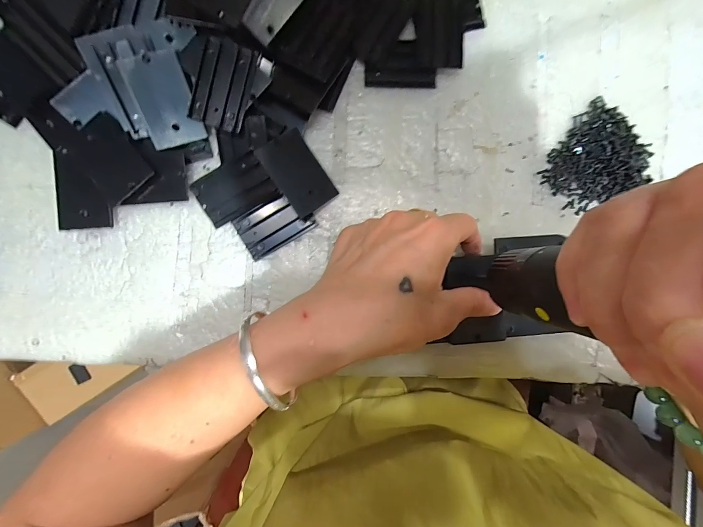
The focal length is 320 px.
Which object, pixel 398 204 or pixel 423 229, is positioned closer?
pixel 423 229

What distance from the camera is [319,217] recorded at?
9.34 inches

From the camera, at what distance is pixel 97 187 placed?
221mm

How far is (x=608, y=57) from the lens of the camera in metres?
0.249

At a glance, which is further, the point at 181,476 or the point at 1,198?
the point at 1,198

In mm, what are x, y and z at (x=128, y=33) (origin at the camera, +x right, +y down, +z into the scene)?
(-144, -148, 203)

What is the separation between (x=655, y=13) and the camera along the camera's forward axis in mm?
250

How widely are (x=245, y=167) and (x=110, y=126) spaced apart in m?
0.098

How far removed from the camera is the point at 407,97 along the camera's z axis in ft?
0.791

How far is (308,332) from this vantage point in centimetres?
15.4

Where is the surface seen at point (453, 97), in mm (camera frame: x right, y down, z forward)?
(79, -128, 243)

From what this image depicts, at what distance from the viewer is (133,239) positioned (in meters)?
0.233

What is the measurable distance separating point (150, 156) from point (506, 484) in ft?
0.991

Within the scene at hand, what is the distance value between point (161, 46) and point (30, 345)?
22.8 cm

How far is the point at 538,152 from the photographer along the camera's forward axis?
0.812 feet

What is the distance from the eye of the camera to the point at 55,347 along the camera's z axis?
228 millimetres

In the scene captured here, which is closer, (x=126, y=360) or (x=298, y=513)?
(x=298, y=513)

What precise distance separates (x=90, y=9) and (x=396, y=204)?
9.26 inches

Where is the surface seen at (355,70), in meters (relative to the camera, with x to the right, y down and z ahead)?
(0.003, -0.148, 0.243)

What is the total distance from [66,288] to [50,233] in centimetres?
4.1

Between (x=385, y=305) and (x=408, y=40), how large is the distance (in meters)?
0.208
